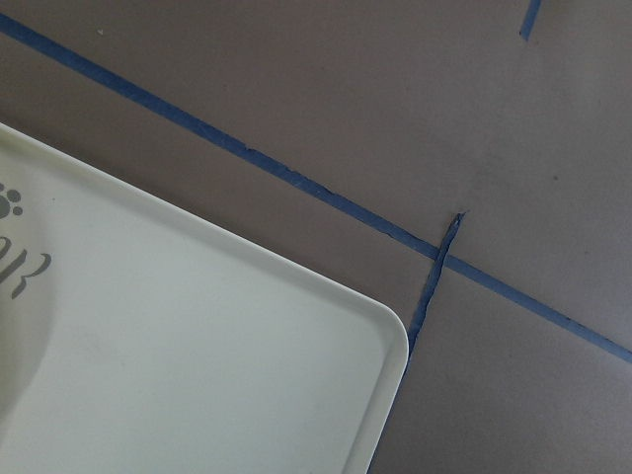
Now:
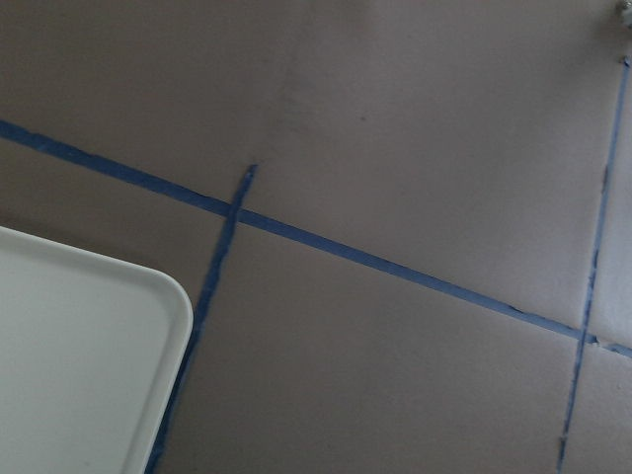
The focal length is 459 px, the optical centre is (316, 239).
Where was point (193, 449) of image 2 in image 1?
out of view
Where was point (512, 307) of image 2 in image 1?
out of view
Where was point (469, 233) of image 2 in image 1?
out of view
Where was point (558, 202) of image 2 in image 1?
out of view
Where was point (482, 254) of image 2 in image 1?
out of view
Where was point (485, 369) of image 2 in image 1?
out of view
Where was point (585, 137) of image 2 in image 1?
out of view
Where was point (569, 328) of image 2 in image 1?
out of view
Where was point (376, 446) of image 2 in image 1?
out of view
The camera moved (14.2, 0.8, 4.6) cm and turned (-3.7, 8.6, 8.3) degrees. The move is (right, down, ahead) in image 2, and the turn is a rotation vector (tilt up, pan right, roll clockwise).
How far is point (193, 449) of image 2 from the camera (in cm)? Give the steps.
Match in image 1: out of view, so can't triangulate
Estimated depth ≈ 31.5 cm
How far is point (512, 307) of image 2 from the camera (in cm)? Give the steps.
Match in image 1: out of view, so can't triangulate
Estimated depth ≈ 47.0 cm
